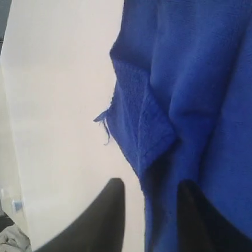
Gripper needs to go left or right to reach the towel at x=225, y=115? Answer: right
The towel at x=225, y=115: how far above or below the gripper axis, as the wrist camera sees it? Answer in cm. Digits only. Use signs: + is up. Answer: 2.6
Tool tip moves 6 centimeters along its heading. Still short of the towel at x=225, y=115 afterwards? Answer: No
